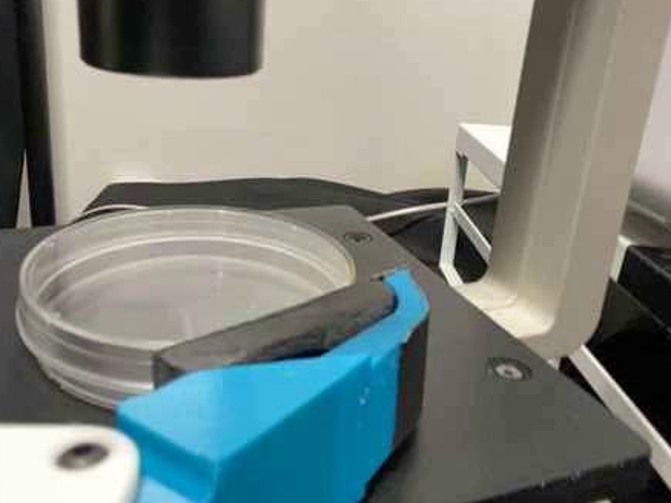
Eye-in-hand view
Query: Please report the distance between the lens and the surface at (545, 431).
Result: 16.5 cm
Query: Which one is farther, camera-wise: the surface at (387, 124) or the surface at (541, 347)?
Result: The surface at (387, 124)
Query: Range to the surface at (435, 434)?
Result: 16.1 cm
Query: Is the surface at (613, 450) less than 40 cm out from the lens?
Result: Yes
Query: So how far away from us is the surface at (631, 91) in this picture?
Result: 20.2 cm
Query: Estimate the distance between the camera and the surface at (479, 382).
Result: 18.2 cm
